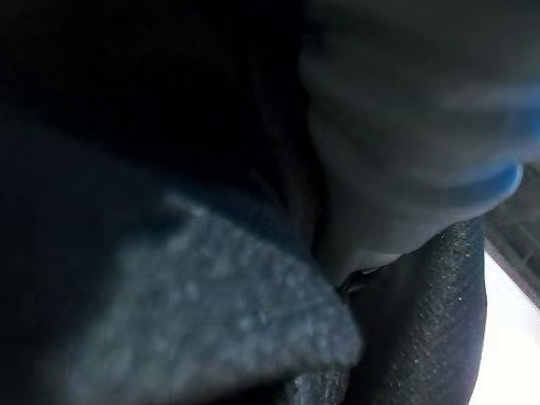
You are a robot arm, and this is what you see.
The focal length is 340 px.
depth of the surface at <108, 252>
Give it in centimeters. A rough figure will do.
5 cm.
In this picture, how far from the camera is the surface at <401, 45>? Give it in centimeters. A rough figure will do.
5 cm.
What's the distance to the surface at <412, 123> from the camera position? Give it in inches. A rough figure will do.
2 in.
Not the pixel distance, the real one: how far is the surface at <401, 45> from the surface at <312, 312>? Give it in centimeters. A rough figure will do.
4 cm.
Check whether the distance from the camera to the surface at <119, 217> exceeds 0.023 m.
Yes.
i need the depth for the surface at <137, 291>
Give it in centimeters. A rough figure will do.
5 cm.
